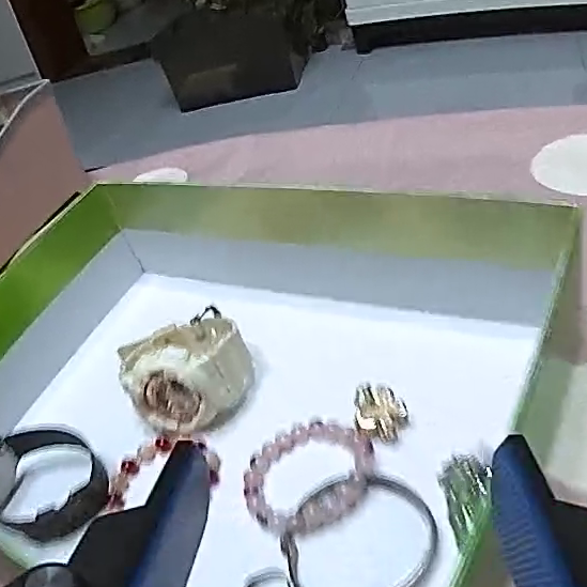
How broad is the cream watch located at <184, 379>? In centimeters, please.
6.1 centimeters
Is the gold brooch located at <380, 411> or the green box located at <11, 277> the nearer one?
the gold brooch
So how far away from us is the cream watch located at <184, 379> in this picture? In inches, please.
11.0 inches
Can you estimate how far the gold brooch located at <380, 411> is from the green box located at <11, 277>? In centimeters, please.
20.8 centimeters
